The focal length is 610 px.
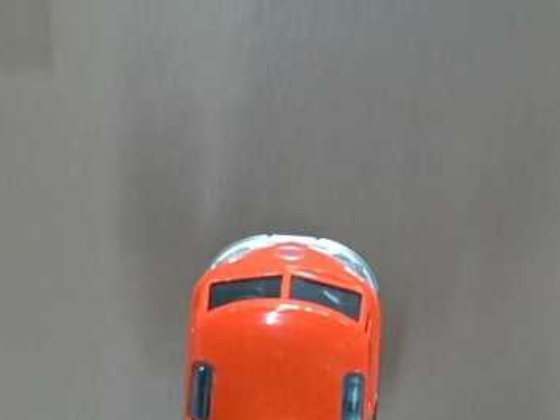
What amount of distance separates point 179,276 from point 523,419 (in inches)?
4.51

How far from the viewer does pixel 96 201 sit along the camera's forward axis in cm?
18.3

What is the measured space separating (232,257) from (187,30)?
7.2cm

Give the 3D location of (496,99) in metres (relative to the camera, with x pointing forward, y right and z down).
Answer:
(0.177, 0.063, -0.032)

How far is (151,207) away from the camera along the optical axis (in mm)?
183

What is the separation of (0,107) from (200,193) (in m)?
0.063

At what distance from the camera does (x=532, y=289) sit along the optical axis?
0.179 m

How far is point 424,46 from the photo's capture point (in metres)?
0.177

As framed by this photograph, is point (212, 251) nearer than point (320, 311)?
No

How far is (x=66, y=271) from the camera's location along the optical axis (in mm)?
185

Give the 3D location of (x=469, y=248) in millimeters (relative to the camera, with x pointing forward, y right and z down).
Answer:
(179, 57, 12)

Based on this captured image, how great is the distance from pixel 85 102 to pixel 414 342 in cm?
12.1

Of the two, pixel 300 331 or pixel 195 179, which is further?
pixel 195 179

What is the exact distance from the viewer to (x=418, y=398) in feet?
0.596

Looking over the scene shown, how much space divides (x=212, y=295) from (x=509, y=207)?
94 mm

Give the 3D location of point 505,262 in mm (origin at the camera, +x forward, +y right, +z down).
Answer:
(179, 68, 16)

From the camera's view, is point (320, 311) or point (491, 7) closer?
point (320, 311)

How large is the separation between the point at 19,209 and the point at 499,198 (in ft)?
0.468

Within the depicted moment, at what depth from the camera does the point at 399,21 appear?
6.97 inches

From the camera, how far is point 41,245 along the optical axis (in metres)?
0.185

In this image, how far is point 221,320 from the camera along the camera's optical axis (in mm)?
137
